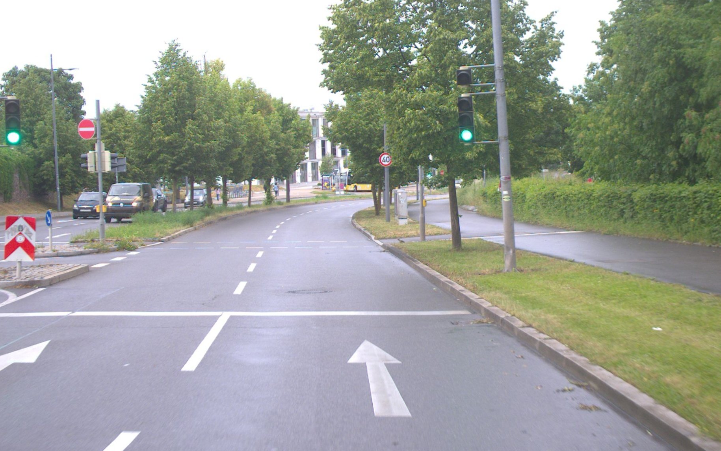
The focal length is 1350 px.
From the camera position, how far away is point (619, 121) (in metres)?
39.8

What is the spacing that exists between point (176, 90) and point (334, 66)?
3010 cm

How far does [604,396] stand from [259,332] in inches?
199

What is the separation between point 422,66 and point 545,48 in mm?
2830

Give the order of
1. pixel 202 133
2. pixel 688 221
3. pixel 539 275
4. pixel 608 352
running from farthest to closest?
pixel 202 133
pixel 688 221
pixel 539 275
pixel 608 352

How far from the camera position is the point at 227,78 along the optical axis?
68.1 meters

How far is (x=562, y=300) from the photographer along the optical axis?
16233 millimetres

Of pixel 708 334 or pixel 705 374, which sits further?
pixel 708 334

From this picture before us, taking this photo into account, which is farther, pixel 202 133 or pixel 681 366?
pixel 202 133

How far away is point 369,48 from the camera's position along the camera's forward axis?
30.3m

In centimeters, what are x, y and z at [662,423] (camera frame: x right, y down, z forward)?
(194, 126, 866)

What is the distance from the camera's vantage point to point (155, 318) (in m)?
15.3

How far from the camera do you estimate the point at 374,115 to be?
66337mm

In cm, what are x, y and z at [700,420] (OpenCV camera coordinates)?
(204, 116, 809)

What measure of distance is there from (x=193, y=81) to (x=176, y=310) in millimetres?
44035

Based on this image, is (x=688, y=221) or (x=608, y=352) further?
(x=688, y=221)

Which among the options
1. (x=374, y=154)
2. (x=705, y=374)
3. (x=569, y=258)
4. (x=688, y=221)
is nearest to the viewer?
(x=705, y=374)

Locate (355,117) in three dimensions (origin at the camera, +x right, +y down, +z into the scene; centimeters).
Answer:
(-22, -530, 6660)

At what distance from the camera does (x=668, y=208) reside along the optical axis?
3300 cm

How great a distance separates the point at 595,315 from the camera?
14464 millimetres

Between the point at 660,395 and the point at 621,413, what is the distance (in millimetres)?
298

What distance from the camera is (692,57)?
3437cm

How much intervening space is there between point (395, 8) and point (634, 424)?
2205 cm
